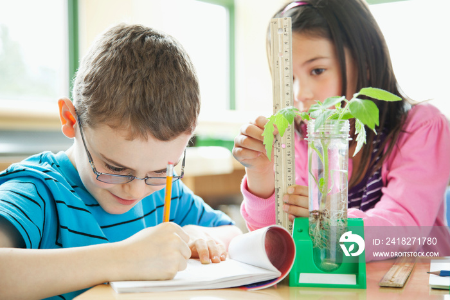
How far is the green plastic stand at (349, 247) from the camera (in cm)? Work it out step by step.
Endpoints: (289, 274), (365, 274)
Real size ≈ 12.6 cm
Size in the image = 365 - 289 = 76 px
Focal length ≈ 420 px
Distance = focal length * real size / size in the image = 420 * 12.6 / 76 = 69.6 cm
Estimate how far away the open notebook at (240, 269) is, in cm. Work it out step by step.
Endpoints: (118, 293), (291, 234)
Real size ≈ 29.6 cm
Size in the image = sqrt((291 - 118)^2 + (293 - 234)^2) = 183 px
Distance = focal length * real size / size in the image = 420 * 29.6 / 183 = 67.9 cm
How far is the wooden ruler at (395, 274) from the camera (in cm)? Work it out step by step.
Endpoints: (412, 256), (388, 287)
Real size ≈ 6.8 cm
Size in the image = sqrt((412 - 388)^2 + (287 - 256)^2) = 39 px
Distance = focal length * real size / size in the image = 420 * 6.8 / 39 = 73.2 cm
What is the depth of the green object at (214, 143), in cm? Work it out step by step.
Endpoints: (191, 140), (233, 145)
Real size ≈ 37.4 cm
Size in the image = sqrt((233 - 191)^2 + (145 - 140)^2) = 42 px
Distance = focal length * real size / size in the image = 420 * 37.4 / 42 = 374.0 cm
